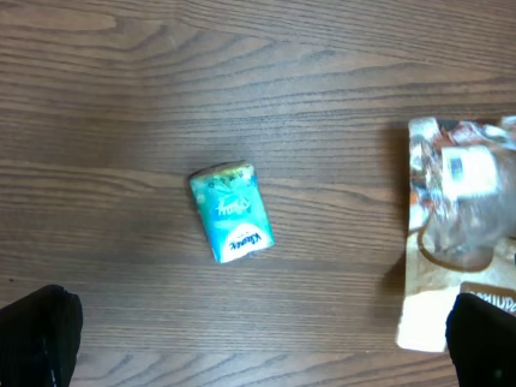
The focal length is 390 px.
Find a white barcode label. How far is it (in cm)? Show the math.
Pixel: (471, 177)
Edges: (468, 147), (471, 196)
Size in the image = sqrt((471 - 468)**2 + (196 - 147)**2) = 49 px
Actual size ~ 4.5 cm
Depth = focal length * actual size / size in the image = 390 * 4.5 / 49 = 35.8 cm
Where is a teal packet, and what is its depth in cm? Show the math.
Pixel: (226, 190)
Edges: (202, 219), (261, 201)
Size in the image = sqrt((261 - 202)**2 + (219 - 201)**2) = 62 px
Actual size ~ 5.0 cm
Depth = focal length * actual size / size in the image = 390 * 5.0 / 62 = 31.5 cm
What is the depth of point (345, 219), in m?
0.363
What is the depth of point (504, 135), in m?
0.354
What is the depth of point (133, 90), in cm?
31.8
